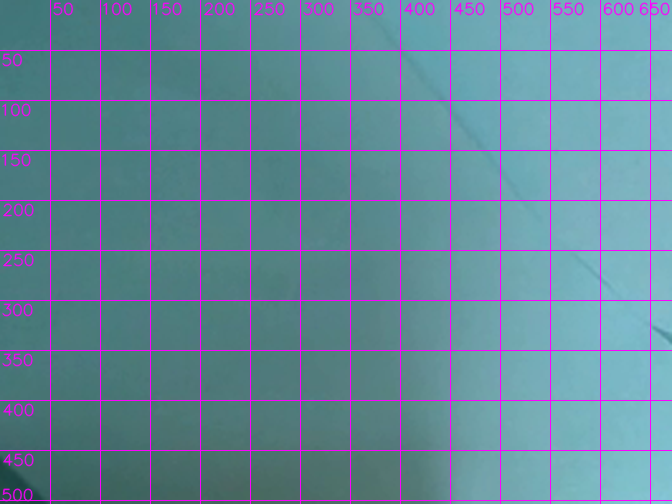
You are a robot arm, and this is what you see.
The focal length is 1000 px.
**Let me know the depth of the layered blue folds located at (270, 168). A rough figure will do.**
63 millimetres.

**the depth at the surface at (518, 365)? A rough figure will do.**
86 millimetres.

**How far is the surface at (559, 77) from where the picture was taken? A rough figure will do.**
77 millimetres.

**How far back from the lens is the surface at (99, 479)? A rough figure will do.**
64 millimetres.

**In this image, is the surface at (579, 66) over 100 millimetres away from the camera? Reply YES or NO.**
NO.

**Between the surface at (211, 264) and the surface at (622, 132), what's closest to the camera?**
The surface at (211, 264).

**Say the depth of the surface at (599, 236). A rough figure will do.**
88 millimetres.

